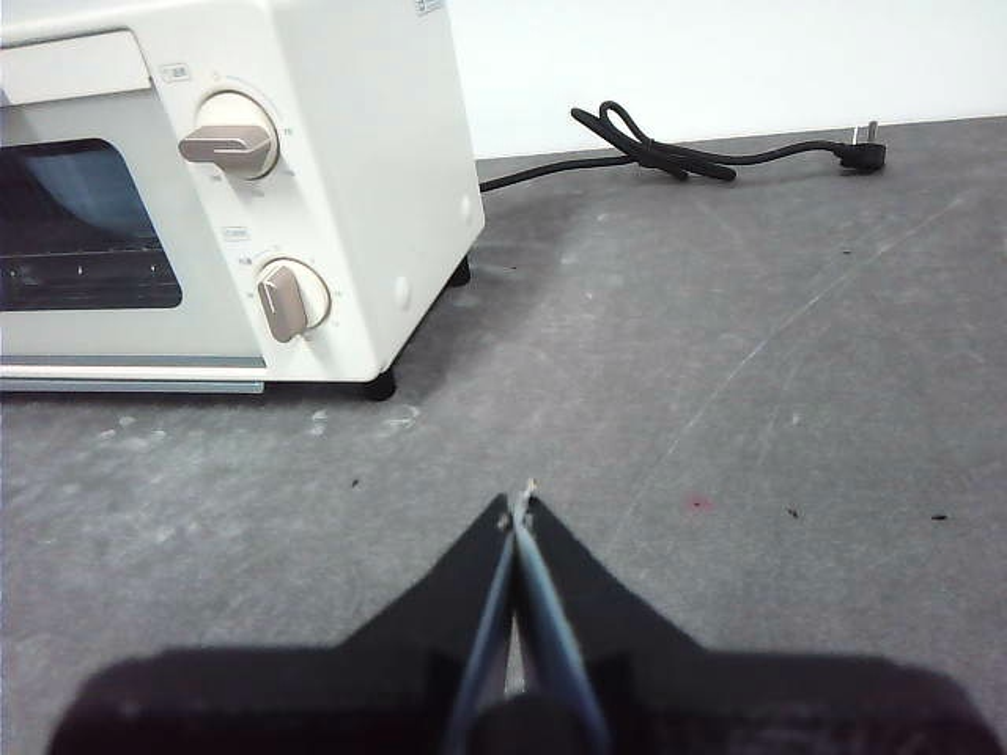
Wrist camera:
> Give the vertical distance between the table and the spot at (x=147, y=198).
128 millimetres
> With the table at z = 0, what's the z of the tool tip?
120 millimetres
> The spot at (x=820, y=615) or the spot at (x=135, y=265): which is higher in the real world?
the spot at (x=135, y=265)
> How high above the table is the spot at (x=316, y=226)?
111 millimetres
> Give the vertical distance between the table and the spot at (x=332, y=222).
112 millimetres
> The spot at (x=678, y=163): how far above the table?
19 millimetres
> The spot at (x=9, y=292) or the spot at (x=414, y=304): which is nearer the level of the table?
the spot at (x=414, y=304)
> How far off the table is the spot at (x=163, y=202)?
125 millimetres
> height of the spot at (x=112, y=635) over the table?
0 millimetres
